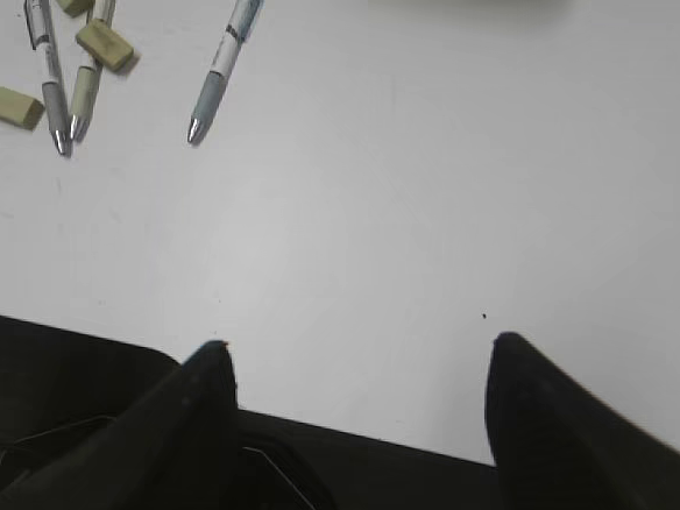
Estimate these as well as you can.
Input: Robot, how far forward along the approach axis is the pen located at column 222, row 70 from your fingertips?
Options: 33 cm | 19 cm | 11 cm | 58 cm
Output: 33 cm
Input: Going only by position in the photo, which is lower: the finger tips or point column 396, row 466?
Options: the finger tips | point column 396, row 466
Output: point column 396, row 466
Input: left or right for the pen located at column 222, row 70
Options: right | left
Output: left
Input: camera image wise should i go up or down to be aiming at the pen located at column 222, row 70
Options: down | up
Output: up
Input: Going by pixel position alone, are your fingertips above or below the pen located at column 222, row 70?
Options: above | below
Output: below
